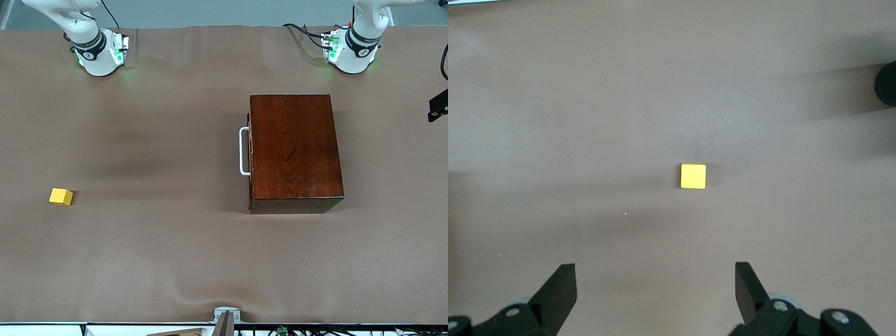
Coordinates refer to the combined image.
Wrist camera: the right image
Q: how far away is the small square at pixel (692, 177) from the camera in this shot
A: 21.7 in
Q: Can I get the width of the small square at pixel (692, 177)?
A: 2.1 in
